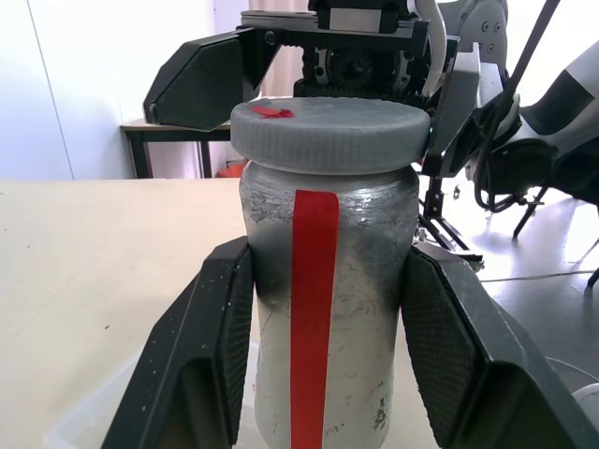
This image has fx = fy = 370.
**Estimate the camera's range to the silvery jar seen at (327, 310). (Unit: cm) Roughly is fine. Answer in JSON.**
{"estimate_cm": 8}

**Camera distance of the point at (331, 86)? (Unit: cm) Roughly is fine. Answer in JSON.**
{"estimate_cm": 15}

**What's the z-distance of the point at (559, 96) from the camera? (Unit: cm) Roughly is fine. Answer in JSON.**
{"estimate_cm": 32}

